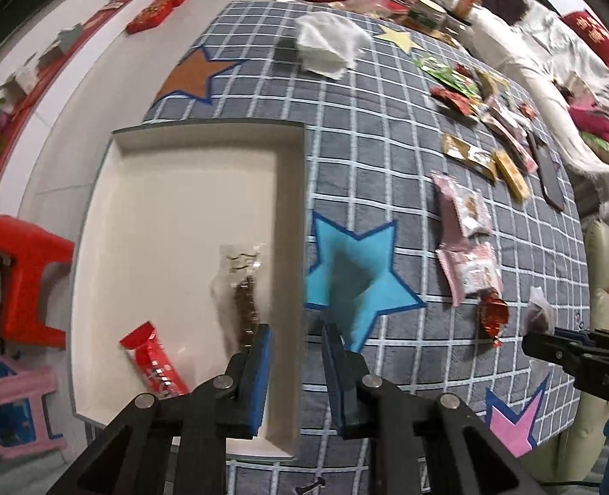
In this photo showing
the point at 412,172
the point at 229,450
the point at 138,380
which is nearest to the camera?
the point at 229,450

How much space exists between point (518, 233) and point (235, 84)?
0.41 meters

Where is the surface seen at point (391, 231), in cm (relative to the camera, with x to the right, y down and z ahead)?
(8.2, -1.6, 23.8)

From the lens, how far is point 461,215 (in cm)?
22.2

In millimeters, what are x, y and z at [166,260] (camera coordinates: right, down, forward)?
(-120, 9, 204)

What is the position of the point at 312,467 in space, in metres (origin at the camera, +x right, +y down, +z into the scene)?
(0.010, 0.192, 0.169)

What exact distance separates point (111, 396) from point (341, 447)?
0.22 metres

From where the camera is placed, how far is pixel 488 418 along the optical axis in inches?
7.57

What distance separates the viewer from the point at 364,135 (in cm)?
26.4

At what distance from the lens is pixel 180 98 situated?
10.13 inches

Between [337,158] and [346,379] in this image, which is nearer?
[346,379]

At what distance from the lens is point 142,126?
0.21 m

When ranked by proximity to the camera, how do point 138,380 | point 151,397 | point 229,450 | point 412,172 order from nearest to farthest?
point 151,397 < point 229,450 < point 138,380 < point 412,172

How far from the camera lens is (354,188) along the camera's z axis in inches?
9.60

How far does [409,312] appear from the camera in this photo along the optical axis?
21.8 centimetres

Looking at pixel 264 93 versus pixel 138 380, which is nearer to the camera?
pixel 138 380

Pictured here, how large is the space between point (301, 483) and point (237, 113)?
0.38m

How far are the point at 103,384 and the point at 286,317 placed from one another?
7.41 inches

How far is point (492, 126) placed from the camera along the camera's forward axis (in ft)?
0.99

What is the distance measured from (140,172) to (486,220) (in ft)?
1.22

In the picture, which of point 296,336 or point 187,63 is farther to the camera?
point 187,63

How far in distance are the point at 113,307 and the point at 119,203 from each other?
104 millimetres

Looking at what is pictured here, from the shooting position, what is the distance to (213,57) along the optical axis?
28.4 cm
